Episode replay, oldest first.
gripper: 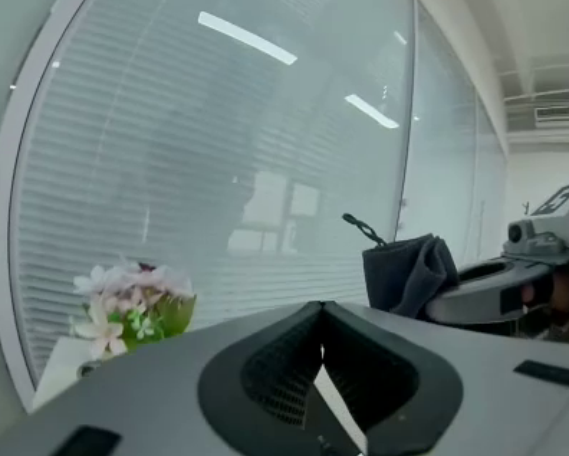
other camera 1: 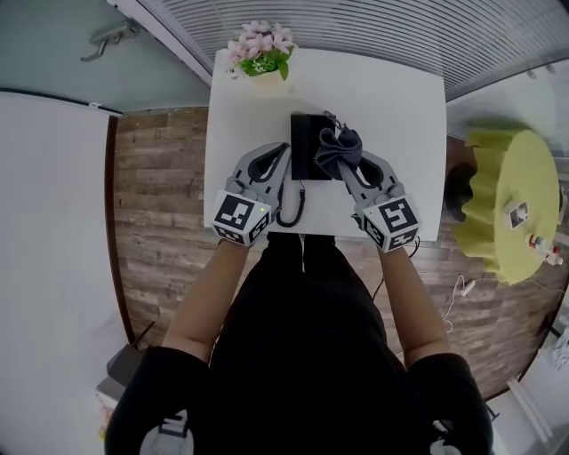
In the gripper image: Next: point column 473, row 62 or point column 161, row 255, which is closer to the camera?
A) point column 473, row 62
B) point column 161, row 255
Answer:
B)
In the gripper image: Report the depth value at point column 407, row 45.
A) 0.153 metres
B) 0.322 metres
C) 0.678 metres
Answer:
C)
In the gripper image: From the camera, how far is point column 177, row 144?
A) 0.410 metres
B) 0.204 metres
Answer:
A)
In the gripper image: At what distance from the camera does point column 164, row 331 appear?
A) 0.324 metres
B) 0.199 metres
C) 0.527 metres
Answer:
A)
